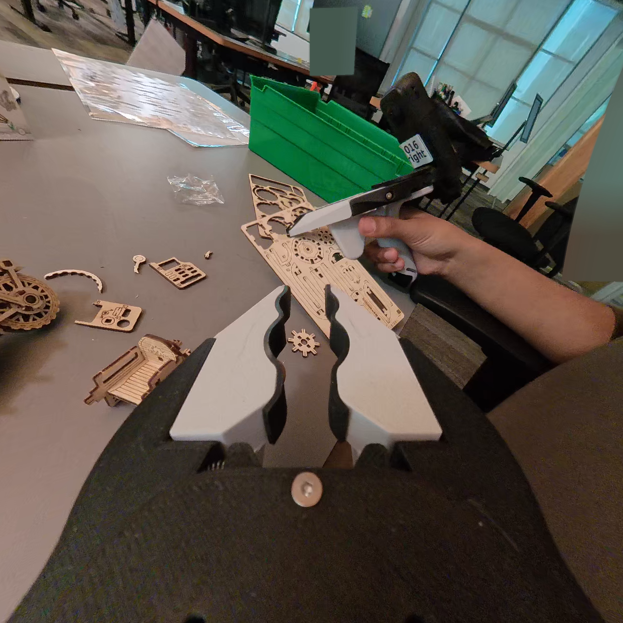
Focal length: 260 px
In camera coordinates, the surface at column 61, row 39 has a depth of 2.62 m.
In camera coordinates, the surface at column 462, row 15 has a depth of 4.54 m.
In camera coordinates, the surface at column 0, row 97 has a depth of 0.25 m.
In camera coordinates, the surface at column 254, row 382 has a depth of 0.08 m.
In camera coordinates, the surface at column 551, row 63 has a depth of 4.16 m.
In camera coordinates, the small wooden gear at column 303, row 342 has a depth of 0.23 m.
